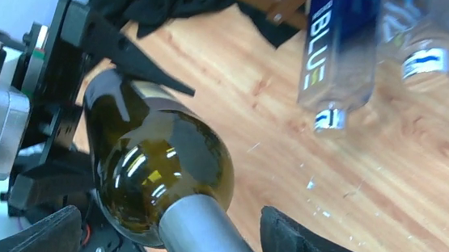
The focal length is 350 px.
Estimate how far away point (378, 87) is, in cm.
44.9
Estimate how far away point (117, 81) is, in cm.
22.4
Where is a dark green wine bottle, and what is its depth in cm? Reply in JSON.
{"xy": [164, 171], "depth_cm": 15.2}
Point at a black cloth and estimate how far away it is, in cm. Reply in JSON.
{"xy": [147, 2], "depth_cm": 62.2}
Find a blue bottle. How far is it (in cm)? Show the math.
Location: (337, 70)
Edges: (304, 52), (375, 58)
Size in the image = √((375 - 304)² + (58 - 52)²) = 71 px
Actual size ≈ 7.8 cm
Depth = focal length × actual size / size in the image = 350 × 7.8 / 71 = 38.5 cm
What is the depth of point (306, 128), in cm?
46.9
